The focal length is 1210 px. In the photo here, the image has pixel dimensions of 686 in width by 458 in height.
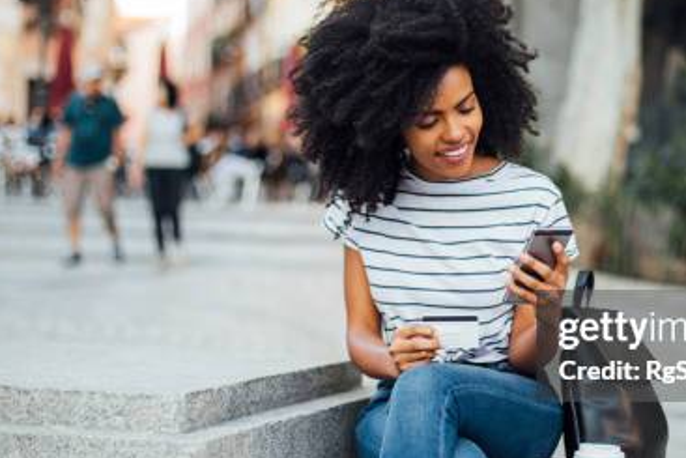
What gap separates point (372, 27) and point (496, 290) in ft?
2.45

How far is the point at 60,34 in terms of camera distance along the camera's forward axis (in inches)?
232

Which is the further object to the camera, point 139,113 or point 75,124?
point 139,113

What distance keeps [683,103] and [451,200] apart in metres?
12.0

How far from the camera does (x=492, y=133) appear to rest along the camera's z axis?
3289mm

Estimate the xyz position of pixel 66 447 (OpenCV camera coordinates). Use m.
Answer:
(-0.62, 0.49, 2.75)

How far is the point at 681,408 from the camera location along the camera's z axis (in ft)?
18.3

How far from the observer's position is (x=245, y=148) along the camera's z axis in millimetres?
32220

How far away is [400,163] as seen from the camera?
3.21m

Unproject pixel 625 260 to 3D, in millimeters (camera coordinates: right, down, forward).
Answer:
(2537, 287, 10702)

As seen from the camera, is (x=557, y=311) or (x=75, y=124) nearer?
(x=557, y=311)

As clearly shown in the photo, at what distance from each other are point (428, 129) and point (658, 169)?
842cm

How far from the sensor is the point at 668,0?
1466 centimetres

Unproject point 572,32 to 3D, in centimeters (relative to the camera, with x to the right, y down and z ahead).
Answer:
(295, -252, 1529)

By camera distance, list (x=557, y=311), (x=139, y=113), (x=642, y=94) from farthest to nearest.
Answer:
(x=139, y=113), (x=642, y=94), (x=557, y=311)

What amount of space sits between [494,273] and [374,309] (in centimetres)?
36

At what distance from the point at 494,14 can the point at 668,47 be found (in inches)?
471

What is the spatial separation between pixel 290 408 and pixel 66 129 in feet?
26.0

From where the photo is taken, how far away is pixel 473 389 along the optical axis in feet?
9.35

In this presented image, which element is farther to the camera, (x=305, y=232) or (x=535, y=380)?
(x=305, y=232)

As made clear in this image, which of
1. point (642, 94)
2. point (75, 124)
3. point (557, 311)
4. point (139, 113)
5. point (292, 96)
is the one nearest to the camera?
point (557, 311)

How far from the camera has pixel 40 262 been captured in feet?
36.7

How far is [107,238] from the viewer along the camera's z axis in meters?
14.0
